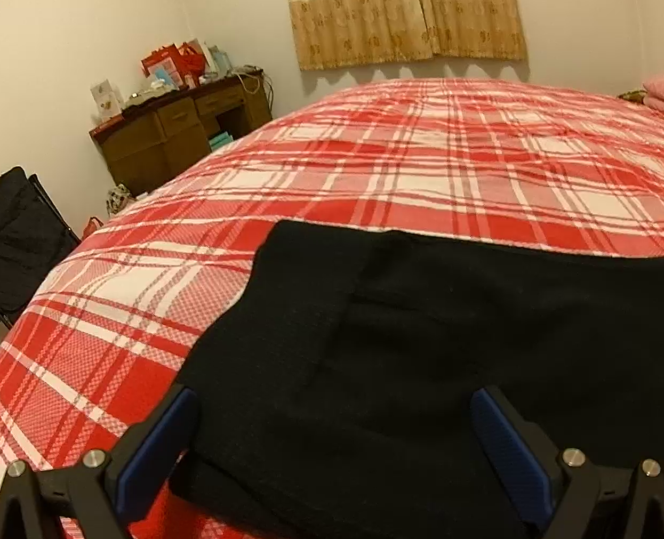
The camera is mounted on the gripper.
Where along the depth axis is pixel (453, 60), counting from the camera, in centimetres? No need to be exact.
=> 168 centimetres
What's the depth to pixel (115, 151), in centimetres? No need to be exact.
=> 145 centimetres
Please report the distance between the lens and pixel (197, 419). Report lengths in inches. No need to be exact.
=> 4 inches
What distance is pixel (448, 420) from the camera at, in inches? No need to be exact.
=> 3 inches
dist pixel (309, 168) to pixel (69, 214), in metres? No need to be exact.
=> 1.77 metres
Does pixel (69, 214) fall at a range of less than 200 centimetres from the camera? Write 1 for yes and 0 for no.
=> 1
